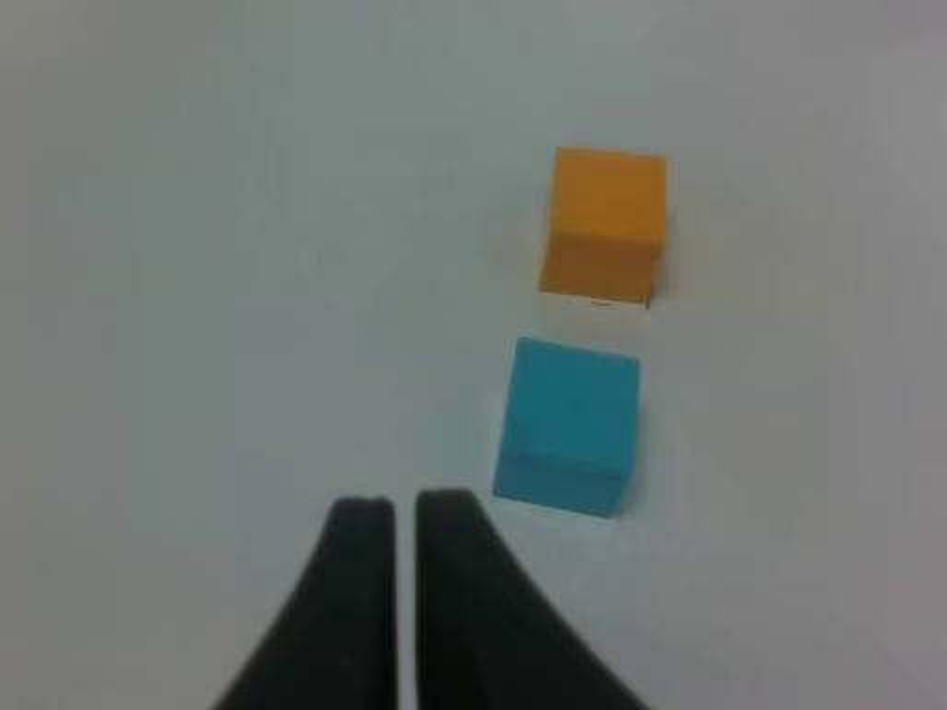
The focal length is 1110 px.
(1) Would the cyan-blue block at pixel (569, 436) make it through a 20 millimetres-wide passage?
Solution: No.
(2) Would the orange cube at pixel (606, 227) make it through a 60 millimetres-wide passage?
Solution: Yes.
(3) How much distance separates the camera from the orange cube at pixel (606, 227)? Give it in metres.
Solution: Roughly 0.394 metres.
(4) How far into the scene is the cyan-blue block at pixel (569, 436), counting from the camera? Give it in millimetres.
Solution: Roughly 350 millimetres.
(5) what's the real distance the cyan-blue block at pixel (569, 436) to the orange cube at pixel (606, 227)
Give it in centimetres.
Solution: Roughly 8.3 centimetres.
